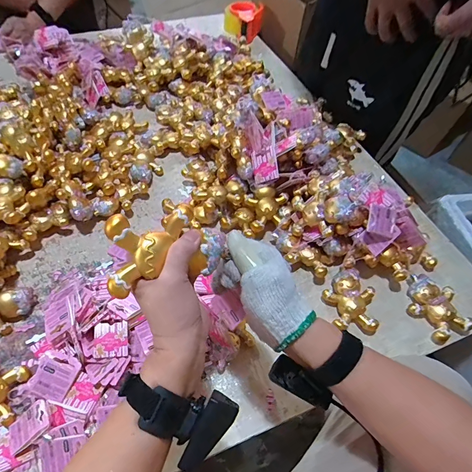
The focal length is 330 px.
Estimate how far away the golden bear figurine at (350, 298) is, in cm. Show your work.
Edges: (345, 268), (345, 329)
Physical size ≈ 10.3 cm
Size in the image = 329 - 268 = 61 px
Distance = focal length * physical size / size in the image = 330 * 10.3 / 61 = 55.7 cm
